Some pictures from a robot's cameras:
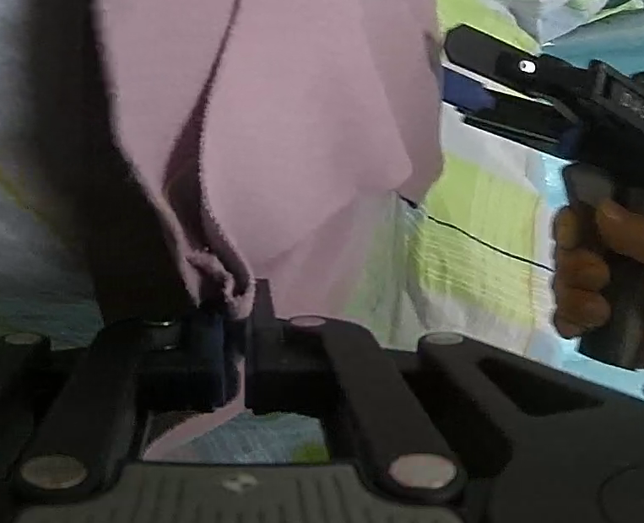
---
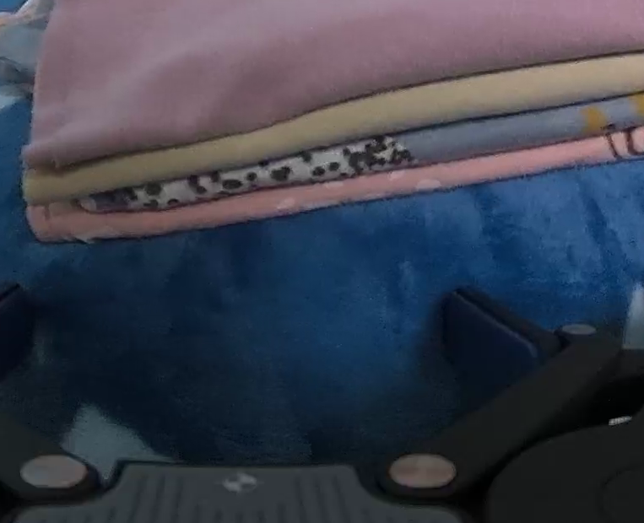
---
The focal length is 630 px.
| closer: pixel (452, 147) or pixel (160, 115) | pixel (160, 115) |
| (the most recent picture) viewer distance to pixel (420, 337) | 17 centimetres |
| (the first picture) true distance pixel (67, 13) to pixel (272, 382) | 7 centimetres |
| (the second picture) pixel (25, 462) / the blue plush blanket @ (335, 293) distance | 12 centimetres |
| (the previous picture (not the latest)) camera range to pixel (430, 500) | 6 centimetres |
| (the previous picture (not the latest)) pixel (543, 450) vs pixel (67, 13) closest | pixel (543, 450) |
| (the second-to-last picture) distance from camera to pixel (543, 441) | 7 centimetres |
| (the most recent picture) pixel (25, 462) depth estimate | 6 centimetres |
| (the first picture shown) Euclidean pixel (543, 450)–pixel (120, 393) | 5 centimetres |
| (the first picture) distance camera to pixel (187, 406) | 10 centimetres |
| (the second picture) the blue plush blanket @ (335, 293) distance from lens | 17 centimetres |
